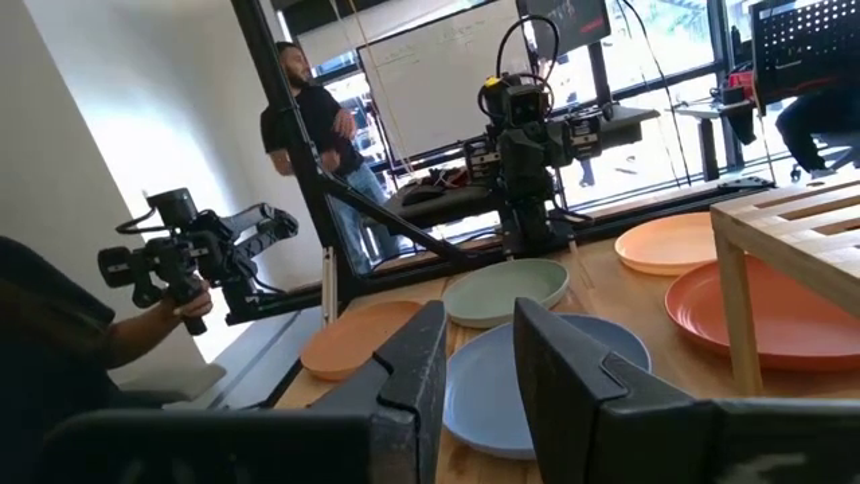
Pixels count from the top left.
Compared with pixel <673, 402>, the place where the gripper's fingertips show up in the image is higher.
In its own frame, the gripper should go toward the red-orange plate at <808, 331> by 32.0 centimeters right and 15.3 centimeters down.
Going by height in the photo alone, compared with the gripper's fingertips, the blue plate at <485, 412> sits lower.
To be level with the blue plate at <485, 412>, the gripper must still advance 22.7 centimeters.
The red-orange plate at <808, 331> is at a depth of 38.6 centimeters.
